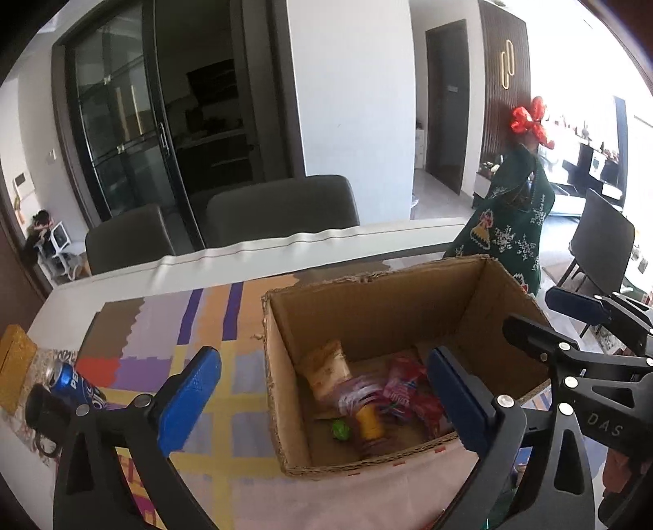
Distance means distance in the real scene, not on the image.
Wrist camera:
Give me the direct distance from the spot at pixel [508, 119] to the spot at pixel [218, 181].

350cm

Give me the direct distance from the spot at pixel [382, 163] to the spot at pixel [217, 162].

249cm

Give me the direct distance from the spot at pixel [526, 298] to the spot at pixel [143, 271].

75cm

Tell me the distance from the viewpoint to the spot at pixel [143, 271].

53cm

